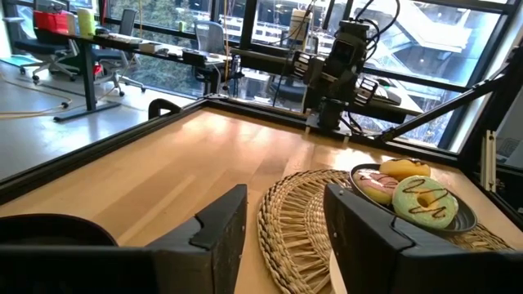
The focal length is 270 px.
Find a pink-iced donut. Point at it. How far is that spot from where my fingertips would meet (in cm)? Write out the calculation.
Where the fingertips would meet: at (288, 196), depth: about 11.0 cm
Pink-iced donut: at (377, 183), depth: about 42.5 cm
Ahead = object depth - fingertip depth = 42.5 - 11.0 = 31.5 cm
Right of the fingertips: about 17.2 cm
Down from the fingertips: about 3.5 cm
Total distance = sqrt(ahead^2 + right^2 + down^2) = sqrt(31.5^2 + 17.2^2 + 3.5^2) = 36.1 cm
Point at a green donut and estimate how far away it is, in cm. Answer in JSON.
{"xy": [423, 201], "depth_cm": 38.2}
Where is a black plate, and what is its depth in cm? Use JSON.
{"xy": [463, 223], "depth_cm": 39.0}
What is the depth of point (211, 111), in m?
0.765
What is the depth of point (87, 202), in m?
0.333
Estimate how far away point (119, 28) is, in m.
3.147
